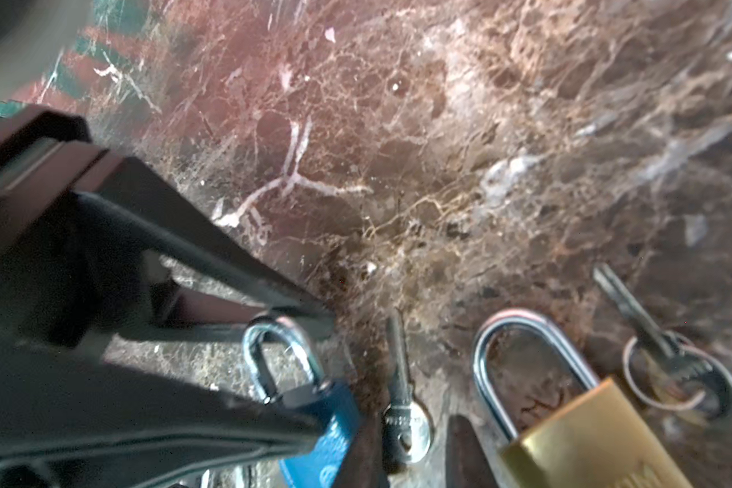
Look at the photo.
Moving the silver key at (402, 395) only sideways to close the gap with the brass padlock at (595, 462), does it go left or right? Right.
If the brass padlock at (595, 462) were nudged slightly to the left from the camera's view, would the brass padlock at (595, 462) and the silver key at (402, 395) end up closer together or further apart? Closer together.
